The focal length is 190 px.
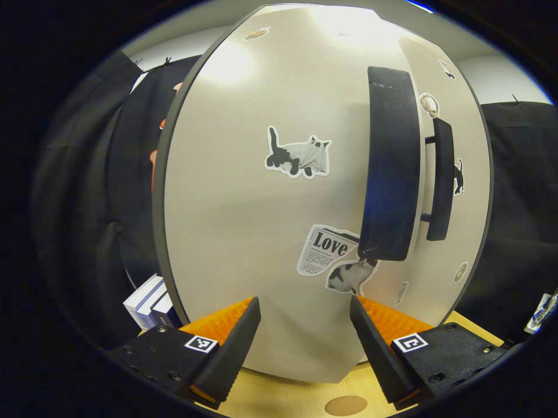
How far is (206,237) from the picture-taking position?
15.6 centimetres

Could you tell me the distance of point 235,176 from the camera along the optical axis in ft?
0.479

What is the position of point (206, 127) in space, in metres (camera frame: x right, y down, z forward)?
(-0.065, -0.079, 0.139)

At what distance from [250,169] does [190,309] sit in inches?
7.52

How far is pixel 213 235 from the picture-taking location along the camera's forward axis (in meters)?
0.156

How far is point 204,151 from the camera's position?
143 millimetres

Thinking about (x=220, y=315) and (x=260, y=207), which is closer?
(x=220, y=315)

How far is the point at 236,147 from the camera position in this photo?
0.141 metres

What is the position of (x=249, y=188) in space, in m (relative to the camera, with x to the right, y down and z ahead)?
(-0.024, -0.018, 0.147)

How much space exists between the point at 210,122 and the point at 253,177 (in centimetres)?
7.1

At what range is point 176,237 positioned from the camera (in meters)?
0.156

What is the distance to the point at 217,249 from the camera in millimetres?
158

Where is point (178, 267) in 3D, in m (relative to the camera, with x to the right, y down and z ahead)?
(-0.105, 0.066, 0.162)

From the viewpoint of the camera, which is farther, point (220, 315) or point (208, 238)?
point (208, 238)

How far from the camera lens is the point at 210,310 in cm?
17.1

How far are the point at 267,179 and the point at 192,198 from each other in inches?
2.67

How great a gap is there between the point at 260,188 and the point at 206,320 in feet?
0.396

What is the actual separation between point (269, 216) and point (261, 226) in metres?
0.012

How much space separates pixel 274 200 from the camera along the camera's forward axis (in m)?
0.148

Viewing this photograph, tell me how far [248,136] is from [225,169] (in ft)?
0.116
